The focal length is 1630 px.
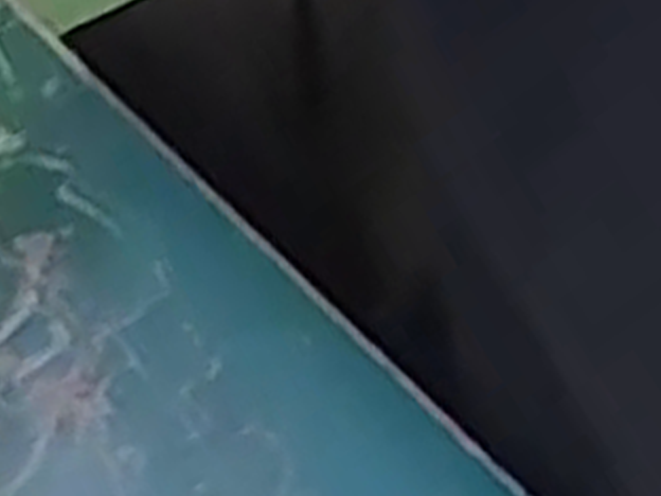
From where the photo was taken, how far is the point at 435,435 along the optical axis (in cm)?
33.8

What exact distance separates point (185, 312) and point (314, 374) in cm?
3.1

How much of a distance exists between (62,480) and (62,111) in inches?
3.32

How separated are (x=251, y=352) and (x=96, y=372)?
0.033m

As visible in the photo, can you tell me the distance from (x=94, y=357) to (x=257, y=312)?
0.118ft

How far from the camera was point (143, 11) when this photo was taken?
0.552 meters

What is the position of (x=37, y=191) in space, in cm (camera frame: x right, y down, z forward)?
(-6.5, -1.2, 36.2)

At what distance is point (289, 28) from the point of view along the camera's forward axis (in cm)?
50.6

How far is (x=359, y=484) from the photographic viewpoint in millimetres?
336

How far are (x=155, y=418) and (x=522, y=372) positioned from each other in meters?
0.083

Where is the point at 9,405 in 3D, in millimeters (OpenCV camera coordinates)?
(-68, 33, 346)

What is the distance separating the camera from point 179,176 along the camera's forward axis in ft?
1.182

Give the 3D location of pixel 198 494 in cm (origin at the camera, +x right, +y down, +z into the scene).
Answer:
(-2.7, 5.1, 33.6)

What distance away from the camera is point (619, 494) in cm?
29.9

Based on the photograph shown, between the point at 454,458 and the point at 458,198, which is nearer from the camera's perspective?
the point at 458,198

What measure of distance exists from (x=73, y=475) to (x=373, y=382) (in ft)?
0.216

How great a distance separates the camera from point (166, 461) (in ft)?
1.112

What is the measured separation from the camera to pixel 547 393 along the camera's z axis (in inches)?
11.82

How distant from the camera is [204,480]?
33.7 centimetres

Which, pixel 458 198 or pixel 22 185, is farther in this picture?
pixel 22 185
